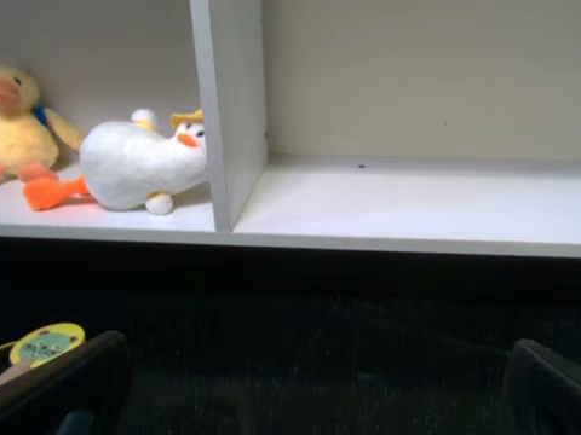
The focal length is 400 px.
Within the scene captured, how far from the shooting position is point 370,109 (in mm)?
466

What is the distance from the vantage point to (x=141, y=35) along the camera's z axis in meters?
0.42

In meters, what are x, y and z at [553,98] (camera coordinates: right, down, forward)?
(0.302, -0.137, 0.433)

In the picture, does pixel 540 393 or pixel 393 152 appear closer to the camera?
pixel 540 393

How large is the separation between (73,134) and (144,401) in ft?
1.00

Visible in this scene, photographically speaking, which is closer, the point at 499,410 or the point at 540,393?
the point at 540,393

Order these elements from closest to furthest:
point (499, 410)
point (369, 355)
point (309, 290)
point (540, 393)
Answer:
point (540, 393) → point (499, 410) → point (369, 355) → point (309, 290)

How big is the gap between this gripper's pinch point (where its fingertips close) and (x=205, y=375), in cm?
23.8

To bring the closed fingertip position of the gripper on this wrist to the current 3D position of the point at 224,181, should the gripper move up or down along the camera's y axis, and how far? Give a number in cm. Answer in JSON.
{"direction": "up", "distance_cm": 6.0}

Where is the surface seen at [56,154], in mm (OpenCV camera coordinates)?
(-247, -67, 437)

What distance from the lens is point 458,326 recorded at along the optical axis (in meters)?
0.34

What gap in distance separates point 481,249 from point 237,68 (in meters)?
0.25

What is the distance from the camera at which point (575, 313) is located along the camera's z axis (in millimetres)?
343

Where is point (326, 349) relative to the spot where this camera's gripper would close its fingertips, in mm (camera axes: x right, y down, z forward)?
(22, 78, 225)

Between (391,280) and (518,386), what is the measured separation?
12.57 inches

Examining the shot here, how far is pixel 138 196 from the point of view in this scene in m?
0.36

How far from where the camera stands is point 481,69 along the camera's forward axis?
432 mm

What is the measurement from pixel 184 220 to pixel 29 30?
282mm

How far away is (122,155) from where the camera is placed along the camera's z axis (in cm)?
34.9

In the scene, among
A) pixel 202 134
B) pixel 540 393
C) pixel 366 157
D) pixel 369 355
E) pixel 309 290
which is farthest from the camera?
pixel 366 157

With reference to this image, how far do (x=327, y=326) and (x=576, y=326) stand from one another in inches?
8.66

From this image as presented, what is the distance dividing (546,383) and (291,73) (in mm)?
436

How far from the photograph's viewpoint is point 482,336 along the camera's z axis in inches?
12.90

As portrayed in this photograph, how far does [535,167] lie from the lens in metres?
0.44

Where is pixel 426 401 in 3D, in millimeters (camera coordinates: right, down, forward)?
(98, 132, 275)

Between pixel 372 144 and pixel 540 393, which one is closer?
pixel 540 393

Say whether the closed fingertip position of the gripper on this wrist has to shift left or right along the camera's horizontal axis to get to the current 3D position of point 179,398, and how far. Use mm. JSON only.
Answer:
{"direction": "left", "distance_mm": 87}
